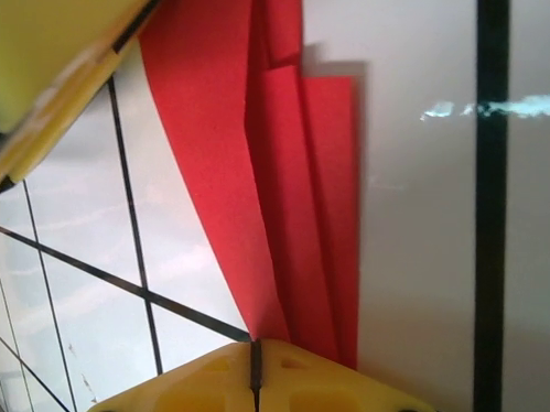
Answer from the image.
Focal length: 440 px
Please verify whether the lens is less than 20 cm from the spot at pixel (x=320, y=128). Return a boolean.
True
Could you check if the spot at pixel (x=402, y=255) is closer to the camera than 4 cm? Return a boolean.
False
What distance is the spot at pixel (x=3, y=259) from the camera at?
About 25.7 cm from the camera.
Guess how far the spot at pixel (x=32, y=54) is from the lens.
Somewhere near 4.2 cm.
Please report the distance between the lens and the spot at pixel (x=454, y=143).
About 6.2 cm from the camera.
